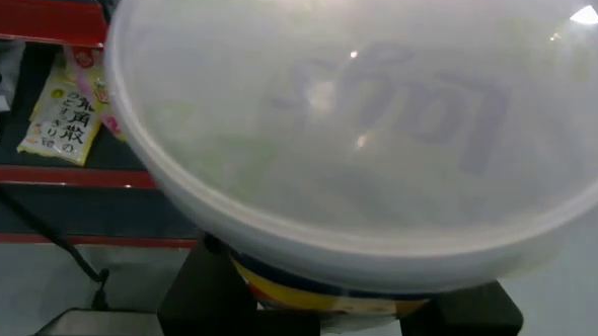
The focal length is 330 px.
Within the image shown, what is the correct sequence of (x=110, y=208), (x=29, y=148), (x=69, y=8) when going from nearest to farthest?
(x=69, y=8), (x=29, y=148), (x=110, y=208)

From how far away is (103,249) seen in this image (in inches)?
43.12

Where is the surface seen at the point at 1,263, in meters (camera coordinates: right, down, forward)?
(-0.945, 0.304, 1.034)

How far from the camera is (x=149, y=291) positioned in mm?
1088

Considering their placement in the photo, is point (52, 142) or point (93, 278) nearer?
point (52, 142)

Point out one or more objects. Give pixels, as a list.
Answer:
- see-through plastic lid [355, 116]

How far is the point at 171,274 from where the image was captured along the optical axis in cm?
110.9

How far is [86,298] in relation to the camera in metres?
1.039

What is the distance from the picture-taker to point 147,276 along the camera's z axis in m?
1.101

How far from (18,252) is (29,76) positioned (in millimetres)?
653

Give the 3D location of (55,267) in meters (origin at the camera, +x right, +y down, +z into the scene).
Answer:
(-0.787, 0.322, 1.051)

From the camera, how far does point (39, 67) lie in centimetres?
73.6

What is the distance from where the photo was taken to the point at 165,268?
1.116 m

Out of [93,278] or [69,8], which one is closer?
[69,8]

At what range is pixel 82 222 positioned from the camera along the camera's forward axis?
100.2 centimetres

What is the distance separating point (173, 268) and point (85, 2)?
0.973 metres

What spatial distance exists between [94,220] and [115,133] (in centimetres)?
48.5

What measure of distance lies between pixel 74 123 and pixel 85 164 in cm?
8.8
